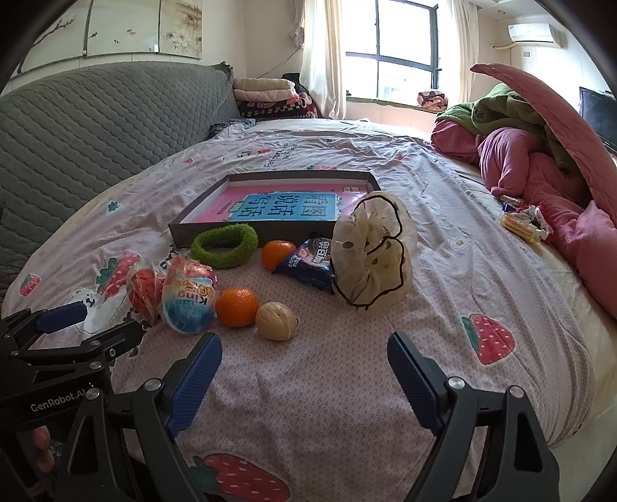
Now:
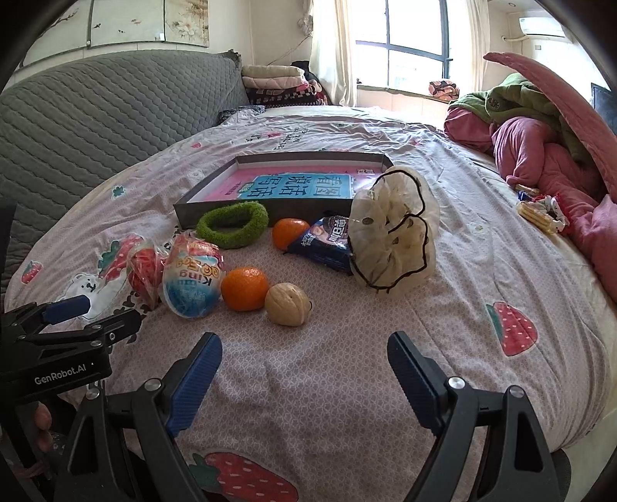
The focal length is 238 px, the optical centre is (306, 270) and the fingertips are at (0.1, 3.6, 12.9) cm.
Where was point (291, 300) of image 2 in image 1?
[279, 318]
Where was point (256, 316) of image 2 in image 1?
[248, 331]
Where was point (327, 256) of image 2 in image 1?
[312, 277]
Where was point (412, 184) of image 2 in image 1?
[390, 208]
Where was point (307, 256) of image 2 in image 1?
[294, 276]
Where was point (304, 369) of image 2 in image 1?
[291, 379]
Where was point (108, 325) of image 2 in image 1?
[108, 339]
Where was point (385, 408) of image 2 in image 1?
[364, 413]
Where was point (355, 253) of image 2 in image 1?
[336, 274]
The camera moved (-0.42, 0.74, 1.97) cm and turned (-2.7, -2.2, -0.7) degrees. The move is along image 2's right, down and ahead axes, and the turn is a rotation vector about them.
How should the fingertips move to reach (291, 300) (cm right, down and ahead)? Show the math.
In image 1: (279, 318)
Lens distortion: small
Corrected for the turn = (279, 318) rotated by (2.7, 2.2, 0.7) degrees = (288, 306)
Parallax in y = 306 - 300 = 6 px, too small to triangulate
Depth by eye ≈ 16.8 cm
Right of the camera = (x - centre x) × depth / focal length = (291 - 306) × 16.8 / 238 = -1.1 cm
Down from the camera = (y - centre y) × depth / focal length = (300 - 270) × 16.8 / 238 = 2.1 cm
Offset = (right, down, depth) - fingertips = (-1.1, 2.1, 16.8) - (0.1, 3.6, 12.9) = (-1.2, -1.5, 3.9) cm
Would the fingertips close on that exact spot? no
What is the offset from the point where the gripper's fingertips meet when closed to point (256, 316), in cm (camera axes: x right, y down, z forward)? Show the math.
In image 1: (248, 331)
Lens distortion: small
Corrected for the turn = (248, 331) rotated by (2.7, 2.2, 0.7) degrees = (258, 318)
Parallax in x = 258 - 256 = 2 px, too small to triangulate
Depth by eye ≈ 18.3 cm
Right of the camera = (x - centre x) × depth / focal length = (256 - 306) × 18.3 / 238 = -3.8 cm
Down from the camera = (y - centre y) × depth / focal length = (316 - 270) × 18.3 / 238 = 3.5 cm
Offset = (right, down, depth) - fingertips = (-3.8, 3.5, 18.3) - (0.1, 3.6, 12.9) = (-3.9, -0.1, 5.4) cm
Would the fingertips close on that exact spot? no
